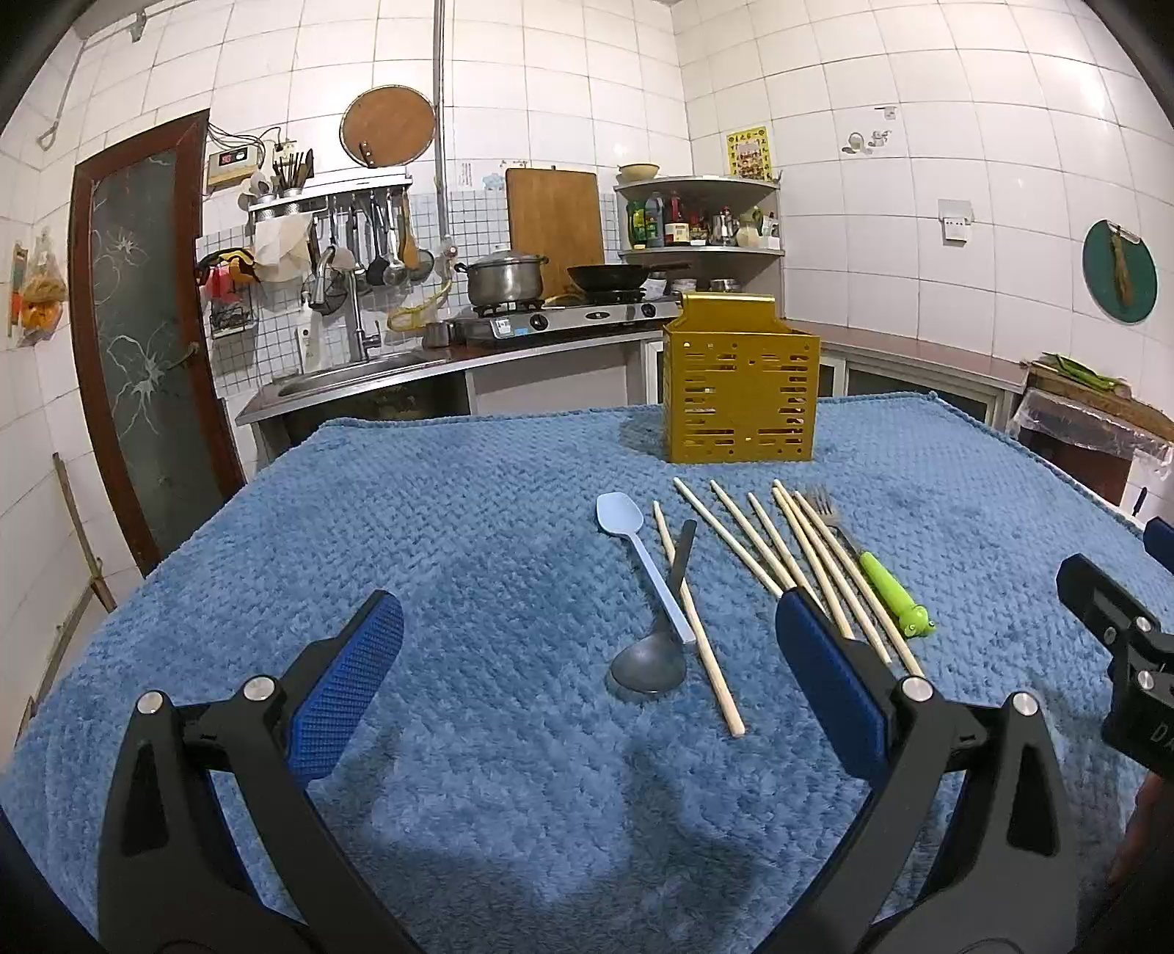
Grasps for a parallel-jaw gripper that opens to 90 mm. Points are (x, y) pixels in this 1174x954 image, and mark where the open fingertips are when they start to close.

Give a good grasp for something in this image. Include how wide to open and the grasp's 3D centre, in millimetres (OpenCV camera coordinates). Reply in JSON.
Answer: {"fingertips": [[623, 575], [670, 572]], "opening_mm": 30, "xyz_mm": [38, 67, 279]}

